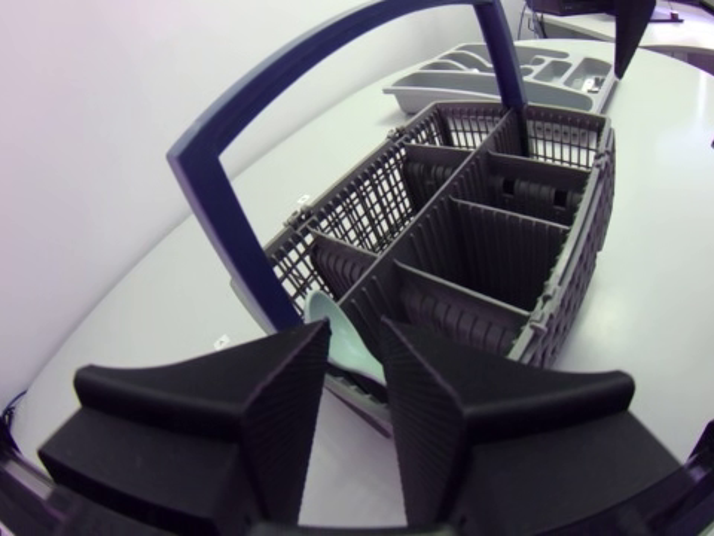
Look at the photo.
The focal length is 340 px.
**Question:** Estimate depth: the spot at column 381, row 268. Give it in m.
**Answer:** 0.154 m

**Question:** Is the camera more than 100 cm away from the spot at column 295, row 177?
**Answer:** No

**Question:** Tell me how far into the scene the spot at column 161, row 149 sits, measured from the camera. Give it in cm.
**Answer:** 53.5 cm

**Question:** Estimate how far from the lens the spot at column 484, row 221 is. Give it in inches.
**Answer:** 6.6 in

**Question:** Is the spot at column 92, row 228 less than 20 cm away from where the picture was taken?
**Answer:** No

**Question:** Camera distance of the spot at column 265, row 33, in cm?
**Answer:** 57.5 cm

